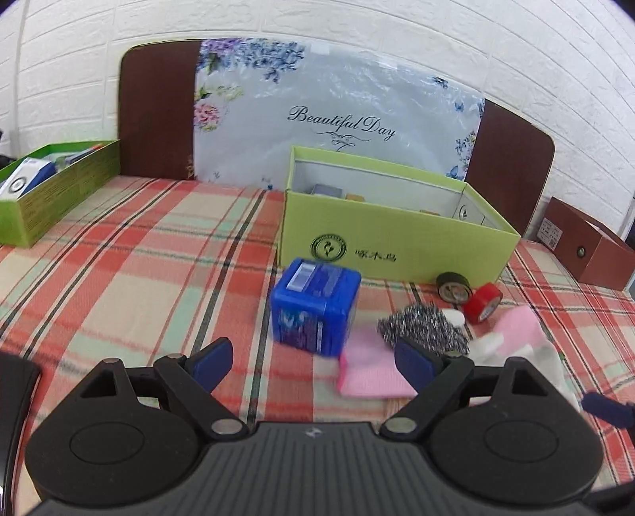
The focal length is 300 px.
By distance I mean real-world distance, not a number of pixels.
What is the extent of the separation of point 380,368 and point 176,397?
169 millimetres

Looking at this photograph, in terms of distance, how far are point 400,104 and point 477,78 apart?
0.171 metres

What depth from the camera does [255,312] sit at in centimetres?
25.4

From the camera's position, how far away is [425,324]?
0.215 meters

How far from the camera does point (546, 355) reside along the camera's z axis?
214 millimetres

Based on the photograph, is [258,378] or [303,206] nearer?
[258,378]

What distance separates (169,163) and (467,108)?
53.0 cm

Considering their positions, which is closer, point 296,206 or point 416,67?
point 296,206

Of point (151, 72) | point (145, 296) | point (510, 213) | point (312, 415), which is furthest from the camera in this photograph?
point (510, 213)

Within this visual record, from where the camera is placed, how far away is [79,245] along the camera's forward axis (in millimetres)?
273

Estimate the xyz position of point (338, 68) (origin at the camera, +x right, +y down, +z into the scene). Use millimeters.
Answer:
(38, -305, 375)

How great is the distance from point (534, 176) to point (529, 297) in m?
0.290

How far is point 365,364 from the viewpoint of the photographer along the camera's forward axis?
8.47 inches

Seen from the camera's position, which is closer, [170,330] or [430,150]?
[170,330]

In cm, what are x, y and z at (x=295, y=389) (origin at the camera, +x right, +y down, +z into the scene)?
(-1.3, 8.7, 20.0)

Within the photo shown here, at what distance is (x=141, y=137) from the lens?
1.402 ft

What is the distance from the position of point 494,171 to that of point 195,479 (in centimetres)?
60.0

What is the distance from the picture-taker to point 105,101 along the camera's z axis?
391 millimetres

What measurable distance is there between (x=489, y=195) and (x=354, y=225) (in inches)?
15.20

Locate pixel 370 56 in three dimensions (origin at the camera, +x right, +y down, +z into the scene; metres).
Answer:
(0.089, -0.330, 0.369)

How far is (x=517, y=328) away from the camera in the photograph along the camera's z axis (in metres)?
0.247

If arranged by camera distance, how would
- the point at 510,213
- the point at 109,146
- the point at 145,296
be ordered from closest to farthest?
the point at 145,296, the point at 109,146, the point at 510,213

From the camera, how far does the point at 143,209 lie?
360 mm
